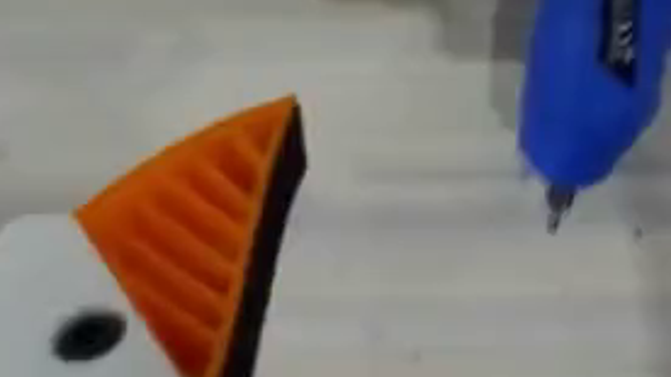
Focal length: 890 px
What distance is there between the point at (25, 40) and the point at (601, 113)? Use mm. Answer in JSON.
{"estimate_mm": 204}
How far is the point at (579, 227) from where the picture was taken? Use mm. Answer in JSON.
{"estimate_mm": 352}
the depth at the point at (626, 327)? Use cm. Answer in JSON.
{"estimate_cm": 37.7}
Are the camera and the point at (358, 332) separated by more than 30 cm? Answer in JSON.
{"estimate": true}
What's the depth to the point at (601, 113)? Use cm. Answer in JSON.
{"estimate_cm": 27.3}
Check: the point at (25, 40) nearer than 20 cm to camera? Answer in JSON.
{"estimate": false}
